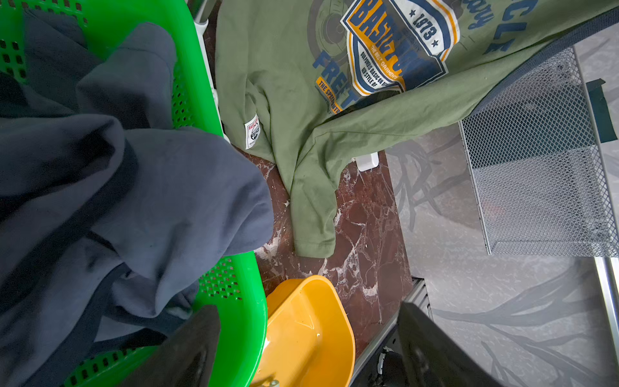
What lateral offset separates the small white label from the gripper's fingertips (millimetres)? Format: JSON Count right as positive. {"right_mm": -76}
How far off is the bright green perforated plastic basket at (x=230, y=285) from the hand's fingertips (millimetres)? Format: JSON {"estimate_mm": 141}
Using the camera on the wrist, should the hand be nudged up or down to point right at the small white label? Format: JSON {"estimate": "up"}
